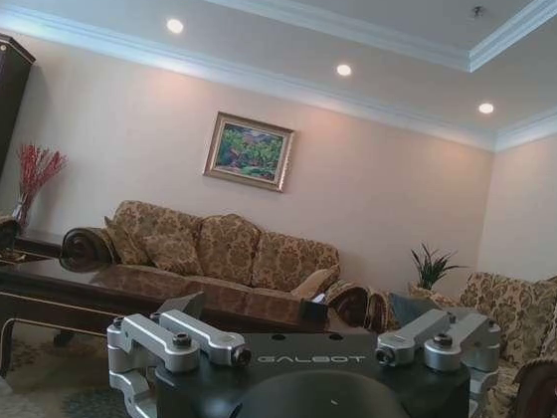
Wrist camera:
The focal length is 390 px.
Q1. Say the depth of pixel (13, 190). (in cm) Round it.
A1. Approximately 365 cm.

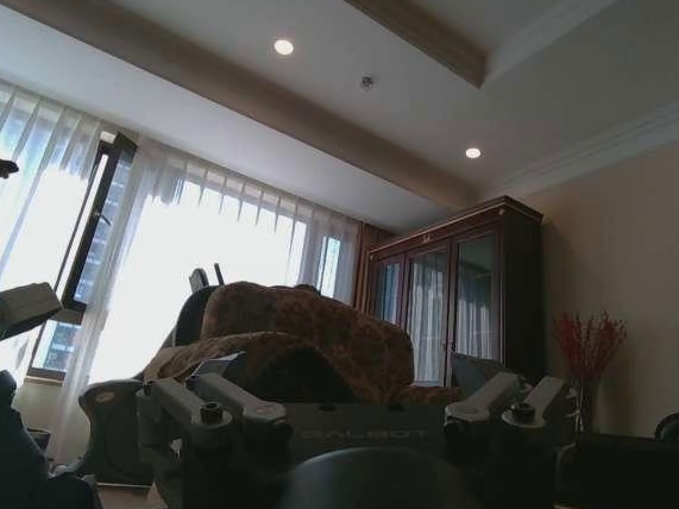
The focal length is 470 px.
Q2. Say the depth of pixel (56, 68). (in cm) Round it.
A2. Approximately 293 cm.

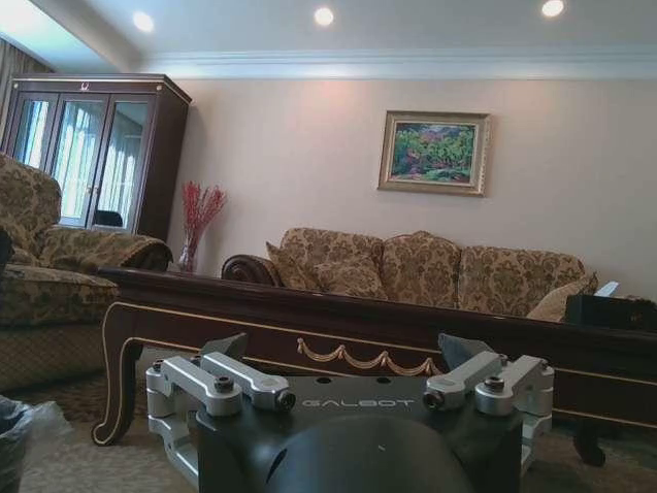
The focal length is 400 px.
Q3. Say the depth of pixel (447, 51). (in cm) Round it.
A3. Approximately 327 cm.

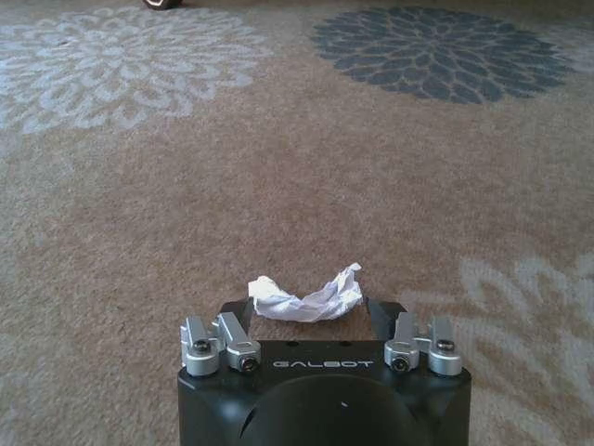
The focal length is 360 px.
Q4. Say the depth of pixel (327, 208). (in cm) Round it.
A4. Approximately 31 cm.

